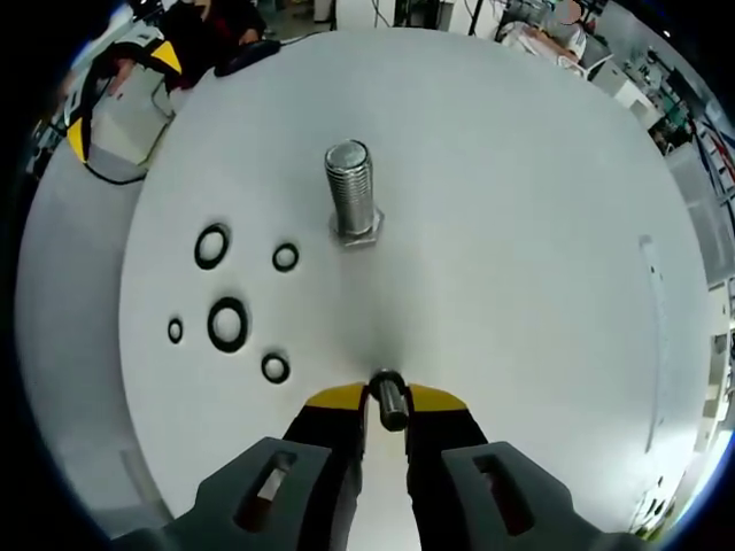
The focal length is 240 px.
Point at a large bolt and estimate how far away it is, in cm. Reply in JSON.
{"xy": [350, 191], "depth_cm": 9.7}
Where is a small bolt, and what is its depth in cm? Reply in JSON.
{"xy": [388, 403], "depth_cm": 9.3}
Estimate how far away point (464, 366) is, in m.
0.13
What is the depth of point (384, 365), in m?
0.13
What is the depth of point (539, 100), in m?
0.21
